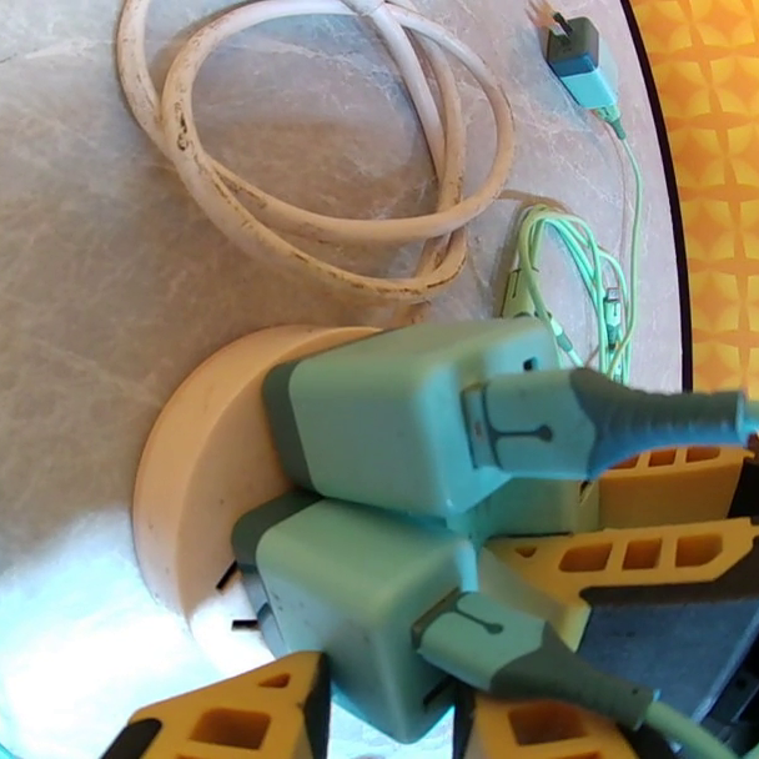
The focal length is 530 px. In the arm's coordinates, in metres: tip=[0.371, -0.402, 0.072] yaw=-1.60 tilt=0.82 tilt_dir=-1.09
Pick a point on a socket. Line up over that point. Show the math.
Socket: pixel (186, 473)
Going straight down, the gripper lands at: (389, 657)
Offset right in the image ~ -0.020 m
Offset up in the image ~ 0.032 m
Image right, in the arm's axes = (cos(yaw), sin(yaw)) = (cos(-1.60), sin(-1.60)) = (-0.029, -1.000)
Image up, in the arm's axes = (-sin(yaw), cos(yaw)) = (1.000, -0.029)
Move = offset right * image right + offset up * image up = -0.020 * (-0.029, -1.000) + 0.032 * (1.000, -0.029) = (0.033, 0.019) m
New position = tip + move = (0.371, -0.402) + (0.033, 0.019) = (0.404, -0.383) m
Distance to move = sqrt(0.033**2 + 0.019**2) = 0.038 m
Lined up before moving (within 0.02 m)? 0.038 >= 0.02, so no
